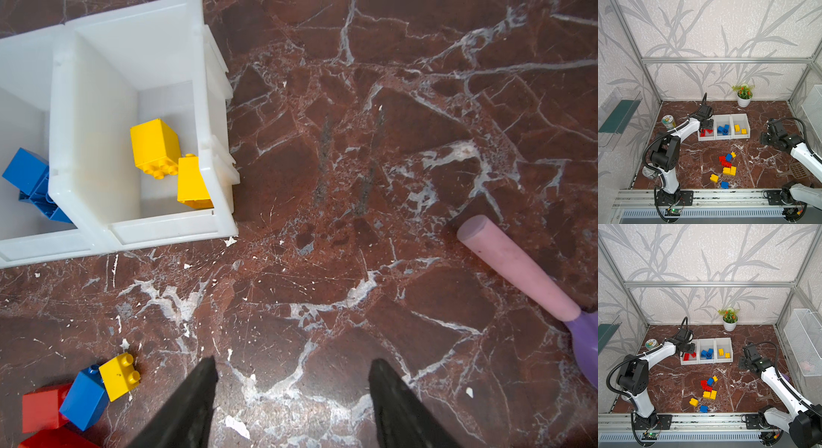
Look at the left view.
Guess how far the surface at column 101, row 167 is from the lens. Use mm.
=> 215 mm
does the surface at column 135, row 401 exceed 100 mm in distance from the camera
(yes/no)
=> Yes
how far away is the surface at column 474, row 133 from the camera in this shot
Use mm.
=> 246 mm
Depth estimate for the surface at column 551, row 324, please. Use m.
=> 0.219 m
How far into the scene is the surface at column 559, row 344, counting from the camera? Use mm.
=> 216 mm
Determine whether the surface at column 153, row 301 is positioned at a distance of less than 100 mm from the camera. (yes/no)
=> No
